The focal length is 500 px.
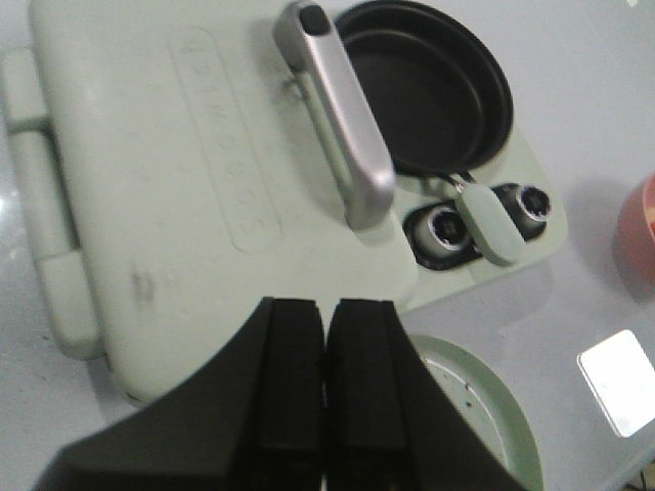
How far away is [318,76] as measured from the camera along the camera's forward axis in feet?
0.861

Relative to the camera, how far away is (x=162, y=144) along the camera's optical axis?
0.874 feet

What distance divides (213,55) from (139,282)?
0.136 metres

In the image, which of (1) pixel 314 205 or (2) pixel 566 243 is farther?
(2) pixel 566 243

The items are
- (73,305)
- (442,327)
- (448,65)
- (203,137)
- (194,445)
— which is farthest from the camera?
(448,65)

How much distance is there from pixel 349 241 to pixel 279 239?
0.125ft

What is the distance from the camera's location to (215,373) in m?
0.083

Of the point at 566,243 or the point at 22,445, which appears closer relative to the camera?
the point at 22,445

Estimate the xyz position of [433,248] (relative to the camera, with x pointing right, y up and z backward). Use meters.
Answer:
(0.070, -0.017, -0.337)

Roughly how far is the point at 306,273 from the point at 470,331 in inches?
7.83

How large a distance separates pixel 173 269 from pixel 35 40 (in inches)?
6.02

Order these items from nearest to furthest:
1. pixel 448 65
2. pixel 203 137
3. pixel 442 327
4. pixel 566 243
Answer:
pixel 203 137, pixel 442 327, pixel 448 65, pixel 566 243

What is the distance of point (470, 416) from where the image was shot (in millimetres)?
372

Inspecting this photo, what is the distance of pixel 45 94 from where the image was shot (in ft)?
0.893

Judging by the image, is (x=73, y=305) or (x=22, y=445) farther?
(x=22, y=445)

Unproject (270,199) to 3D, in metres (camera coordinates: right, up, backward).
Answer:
(-0.031, 0.012, -0.270)

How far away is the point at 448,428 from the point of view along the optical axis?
0.246 feet

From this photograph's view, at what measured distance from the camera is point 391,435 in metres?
0.073

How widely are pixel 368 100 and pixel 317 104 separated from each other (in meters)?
0.107

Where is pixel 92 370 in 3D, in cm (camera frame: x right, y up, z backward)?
(-14.3, -9.0, -30.7)

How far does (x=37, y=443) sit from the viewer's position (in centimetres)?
28.4

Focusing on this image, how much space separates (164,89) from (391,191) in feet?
0.448

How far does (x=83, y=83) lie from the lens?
26.9 centimetres
